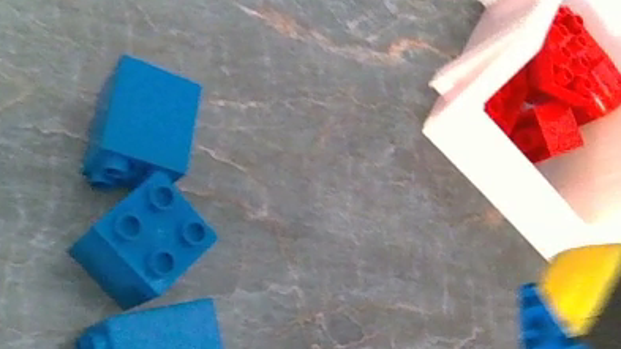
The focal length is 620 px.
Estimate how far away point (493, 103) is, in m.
0.36
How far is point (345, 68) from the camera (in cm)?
32.9
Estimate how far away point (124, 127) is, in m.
0.22
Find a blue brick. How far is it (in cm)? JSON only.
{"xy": [141, 247], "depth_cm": 20.7}
